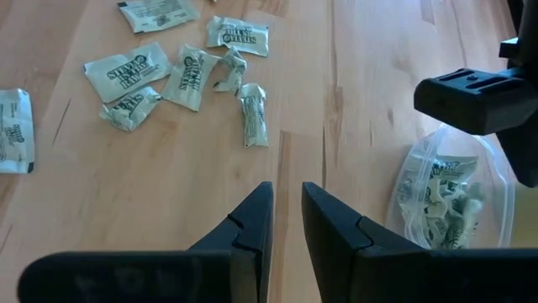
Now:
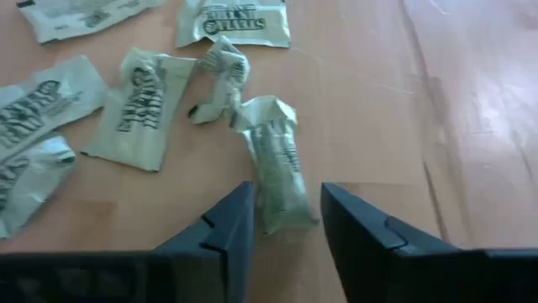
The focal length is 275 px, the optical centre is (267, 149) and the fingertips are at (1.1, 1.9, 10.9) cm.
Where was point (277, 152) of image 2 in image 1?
[255, 111]
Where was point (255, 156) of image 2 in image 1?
[245, 111]
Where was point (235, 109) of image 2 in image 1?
[238, 88]
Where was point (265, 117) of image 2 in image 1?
[251, 93]
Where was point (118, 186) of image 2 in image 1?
[178, 115]
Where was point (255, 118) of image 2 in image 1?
[247, 93]
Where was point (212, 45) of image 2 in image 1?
[228, 50]
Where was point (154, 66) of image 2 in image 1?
[198, 57]
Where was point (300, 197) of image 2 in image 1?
[263, 132]
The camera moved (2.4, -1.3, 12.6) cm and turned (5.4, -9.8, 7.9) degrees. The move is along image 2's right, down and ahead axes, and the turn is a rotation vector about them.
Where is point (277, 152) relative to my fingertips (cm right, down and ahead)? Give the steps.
In image 1: (255, 111)
Lens distortion: small
Corrected for the turn = (255, 111) rotated by (-5.4, 9.8, -7.9) degrees = (299, 136)
Parallax in x = 299 - 277 = 22 px
Pixels from centre = 299 - 267 = 32 px
Depth = (focal length * move right - pixels from centre * move ahead) / parallax = (275 * 2.4 - 32 * 12.6) / 22 = (660 - 403.2) / 22 = 256.8 / 22 = 11.7 cm
Right of the camera = (x - centre x) * depth / focal length = (277 - 267) * 11.7 / 275 = 0.4 cm
Down from the camera = (y - centre y) * depth / focal length = (152 - 149) * 11.7 / 275 = 0.1 cm
Offset = (right, down, depth) - fingertips = (0.4, 0.1, 11.7) - (1.1, 1.9, 10.9) = (-0.7, -1.8, 0.8) cm
Would closing now pinch that exact spot? maybe
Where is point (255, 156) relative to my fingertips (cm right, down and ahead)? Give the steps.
In image 1: (245, 111)
Lens distortion: small
Corrected for the turn = (245, 111) rotated by (-5.4, 9.8, -7.9) degrees = (289, 137)
Parallax in x = 289 - 255 = 34 px
Pixels from centre = 289 - 267 = 22 px
Depth = (focal length * move right - pixels from centre * move ahead) / parallax = (275 * 2.4 - 22 * 12.6) / 34 = (660 - 277.2) / 34 = 382.8 / 34 = 11.3 cm
Right of the camera = (x - centre x) * depth / focal length = (255 - 267) * 11.3 / 275 = -0.5 cm
Down from the camera = (y - centre y) * depth / focal length = (156 - 149) * 11.3 / 275 = 0.3 cm
Offset = (right, down, depth) - fingertips = (-0.5, 0.3, 11.3) - (1.1, 1.9, 10.9) = (-1.6, -1.6, 0.4) cm
Would closing now pinch that exact spot? maybe
